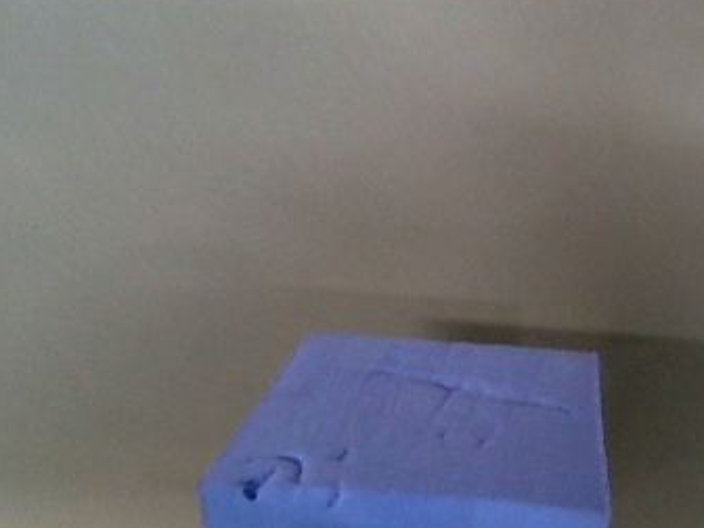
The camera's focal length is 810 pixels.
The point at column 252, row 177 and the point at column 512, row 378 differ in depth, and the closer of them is the point at column 512, row 378.
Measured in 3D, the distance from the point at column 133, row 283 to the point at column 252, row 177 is two inches.
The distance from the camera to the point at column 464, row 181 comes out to eight inches.
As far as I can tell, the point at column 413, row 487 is five inches from the camera.
